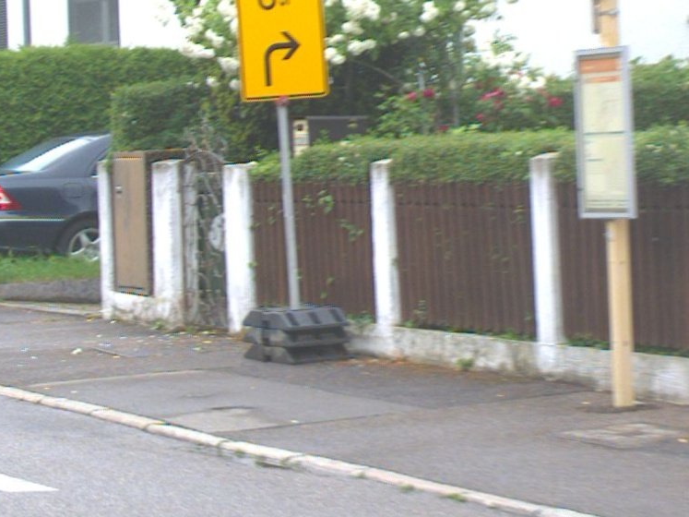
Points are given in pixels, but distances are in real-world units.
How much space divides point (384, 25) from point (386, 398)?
4.66 meters

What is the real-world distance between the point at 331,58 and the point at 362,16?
208 centimetres

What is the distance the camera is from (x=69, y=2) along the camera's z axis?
40.7m

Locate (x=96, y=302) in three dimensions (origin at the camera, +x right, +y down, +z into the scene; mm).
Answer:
(-2212, 388, 28212)

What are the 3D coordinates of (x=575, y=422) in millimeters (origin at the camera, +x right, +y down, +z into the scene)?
(1199, 846, 16475)

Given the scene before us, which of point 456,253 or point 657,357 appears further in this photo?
point 456,253

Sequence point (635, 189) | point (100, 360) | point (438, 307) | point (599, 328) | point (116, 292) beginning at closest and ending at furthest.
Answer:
point (635, 189), point (599, 328), point (438, 307), point (100, 360), point (116, 292)

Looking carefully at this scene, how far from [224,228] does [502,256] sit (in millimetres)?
4925

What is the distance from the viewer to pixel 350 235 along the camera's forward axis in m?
20.8

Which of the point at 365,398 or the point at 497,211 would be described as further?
the point at 497,211

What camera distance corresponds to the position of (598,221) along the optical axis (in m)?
17.8

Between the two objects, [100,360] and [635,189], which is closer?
[635,189]

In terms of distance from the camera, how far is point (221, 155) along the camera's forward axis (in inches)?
939

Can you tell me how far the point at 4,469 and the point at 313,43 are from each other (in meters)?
6.08

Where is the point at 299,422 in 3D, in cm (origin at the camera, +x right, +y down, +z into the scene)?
(-24, 87, 1692)

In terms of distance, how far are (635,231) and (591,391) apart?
53.7 inches

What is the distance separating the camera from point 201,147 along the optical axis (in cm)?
2481

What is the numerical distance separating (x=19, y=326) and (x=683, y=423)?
9893mm

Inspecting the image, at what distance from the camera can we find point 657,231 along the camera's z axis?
1672 centimetres

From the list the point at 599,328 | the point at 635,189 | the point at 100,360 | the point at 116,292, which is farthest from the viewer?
the point at 116,292

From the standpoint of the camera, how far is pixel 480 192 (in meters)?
19.2

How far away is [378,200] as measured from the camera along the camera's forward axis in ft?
67.5

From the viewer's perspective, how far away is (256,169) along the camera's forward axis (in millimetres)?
22288
